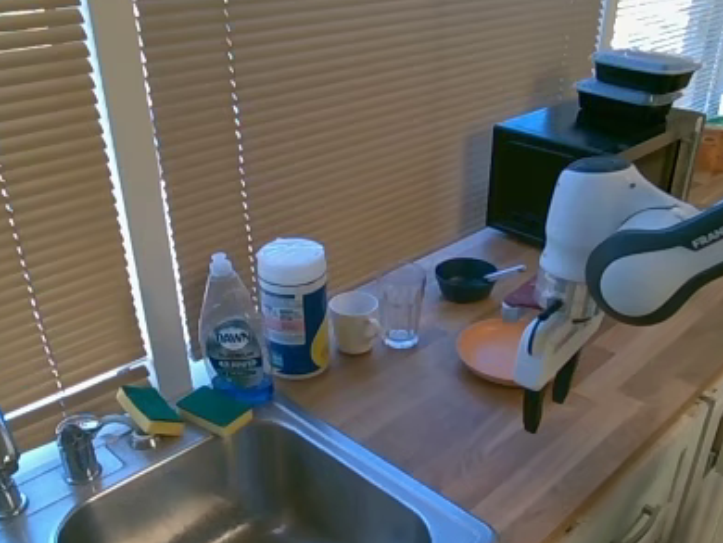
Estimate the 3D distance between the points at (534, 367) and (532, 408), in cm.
10.2
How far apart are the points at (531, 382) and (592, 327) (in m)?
0.159
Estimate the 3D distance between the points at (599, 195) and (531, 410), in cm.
29.3
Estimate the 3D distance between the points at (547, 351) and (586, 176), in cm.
20.0
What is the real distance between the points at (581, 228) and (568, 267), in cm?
5.1
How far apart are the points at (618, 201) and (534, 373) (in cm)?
21.4
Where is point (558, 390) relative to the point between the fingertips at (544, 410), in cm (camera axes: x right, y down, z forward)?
2.6, -2.6, 2.1
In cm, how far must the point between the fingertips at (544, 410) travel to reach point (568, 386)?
4.8
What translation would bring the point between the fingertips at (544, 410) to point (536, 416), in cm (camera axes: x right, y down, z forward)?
-2.3, 0.1, -5.4
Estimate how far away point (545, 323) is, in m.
0.870
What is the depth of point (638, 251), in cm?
72.6
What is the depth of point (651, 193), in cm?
80.5
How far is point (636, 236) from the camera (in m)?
0.732
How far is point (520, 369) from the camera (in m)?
0.885
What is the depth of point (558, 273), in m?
0.867
